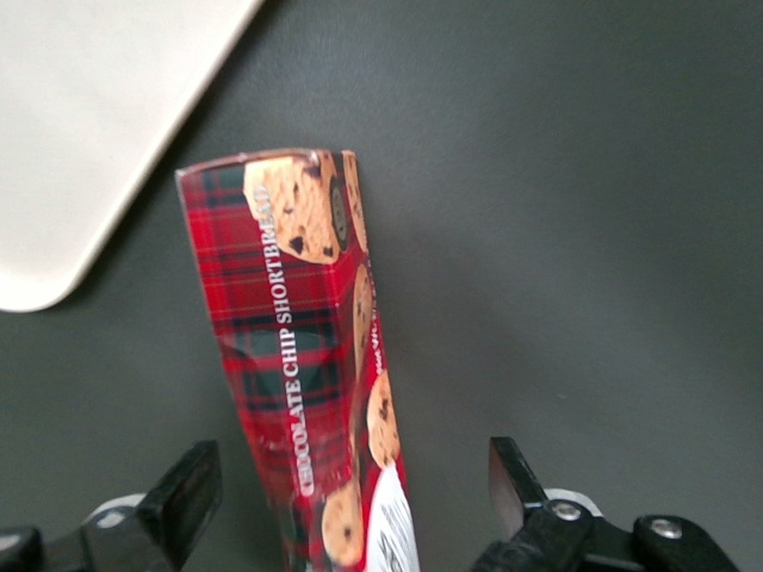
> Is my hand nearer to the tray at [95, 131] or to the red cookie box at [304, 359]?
It's the red cookie box that's closer.
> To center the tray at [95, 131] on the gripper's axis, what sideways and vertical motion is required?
Move 104 mm to the left and 112 mm up.
